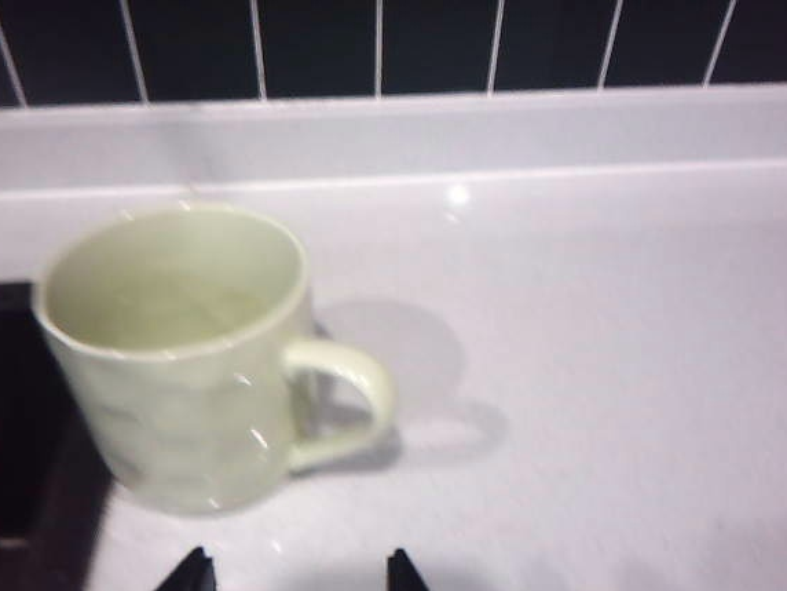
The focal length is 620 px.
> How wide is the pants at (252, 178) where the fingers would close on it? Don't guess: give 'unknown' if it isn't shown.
unknown
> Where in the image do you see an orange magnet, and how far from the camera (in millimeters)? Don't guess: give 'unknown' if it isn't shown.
unknown
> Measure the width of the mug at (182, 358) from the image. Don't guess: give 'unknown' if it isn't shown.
83 mm
